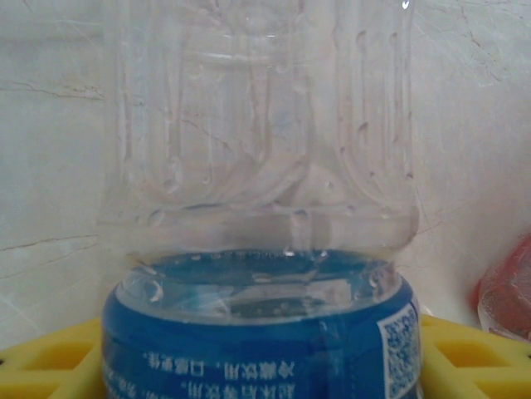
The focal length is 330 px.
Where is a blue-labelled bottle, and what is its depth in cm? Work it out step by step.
Position in the image: (259, 215)
Edge pixels: (103, 199), (414, 199)
Apparent size = 414 − 103 = 311 px
Actual size ≈ 10.3 cm
Depth = focal length × actual size / apparent size = 330 × 10.3 / 311 = 10.9 cm
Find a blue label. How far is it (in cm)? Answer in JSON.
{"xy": [360, 353], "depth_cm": 5.3}
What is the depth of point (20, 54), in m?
0.10
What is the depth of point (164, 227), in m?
0.10
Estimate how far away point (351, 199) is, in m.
0.11
